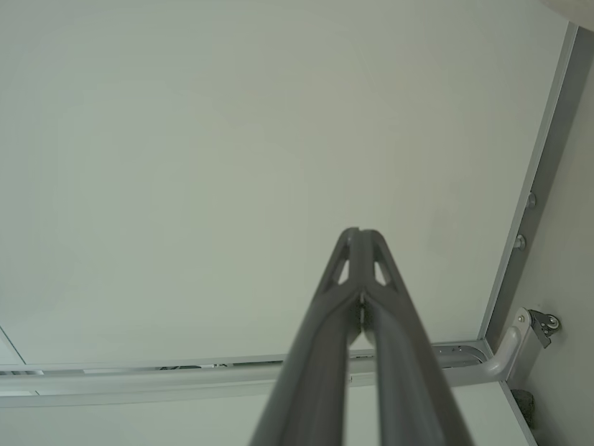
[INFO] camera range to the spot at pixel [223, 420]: 77.7 cm
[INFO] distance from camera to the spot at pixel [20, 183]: 68.9 cm
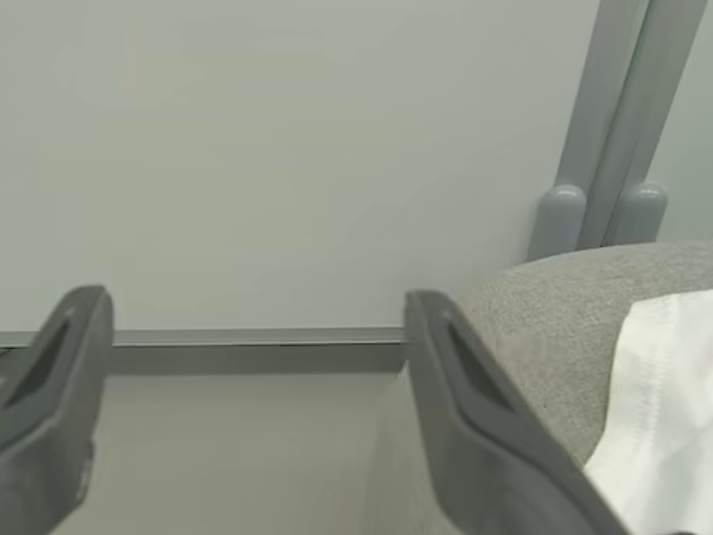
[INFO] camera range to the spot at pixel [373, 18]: 55.7 cm
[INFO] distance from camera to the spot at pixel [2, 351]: 73.7 cm
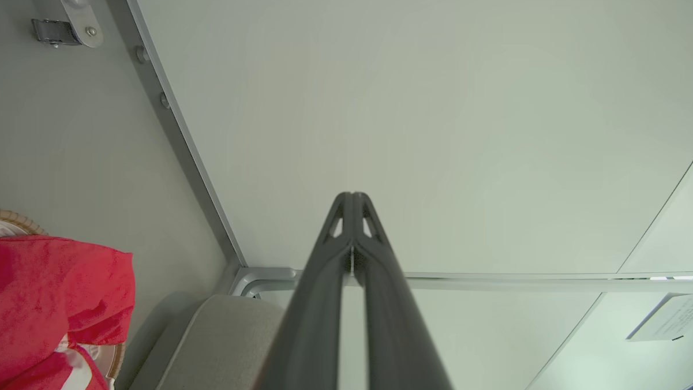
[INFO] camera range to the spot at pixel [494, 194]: 66.8 cm
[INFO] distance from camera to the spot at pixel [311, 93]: 55.6 cm
